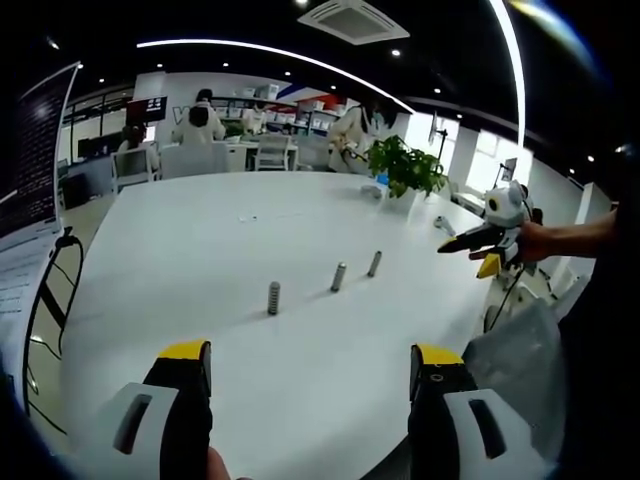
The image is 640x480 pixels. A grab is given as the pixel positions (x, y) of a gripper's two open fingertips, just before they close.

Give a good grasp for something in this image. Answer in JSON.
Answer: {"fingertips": [[253, 297], [294, 304]]}

